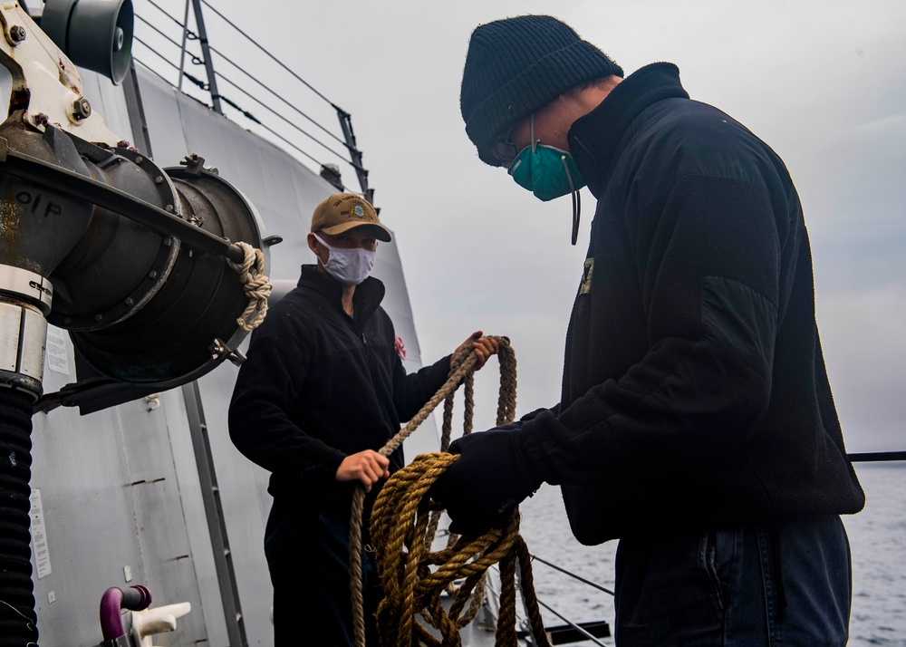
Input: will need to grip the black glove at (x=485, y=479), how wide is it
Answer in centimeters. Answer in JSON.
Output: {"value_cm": 12.9}
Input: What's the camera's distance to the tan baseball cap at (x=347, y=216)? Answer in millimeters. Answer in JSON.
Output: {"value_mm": 2950}
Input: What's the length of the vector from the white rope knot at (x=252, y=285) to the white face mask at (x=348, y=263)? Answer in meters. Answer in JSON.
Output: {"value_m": 0.821}
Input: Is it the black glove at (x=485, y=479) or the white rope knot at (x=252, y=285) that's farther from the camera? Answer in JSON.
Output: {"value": "white rope knot"}
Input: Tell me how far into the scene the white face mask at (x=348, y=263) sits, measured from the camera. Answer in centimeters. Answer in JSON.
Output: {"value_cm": 291.6}
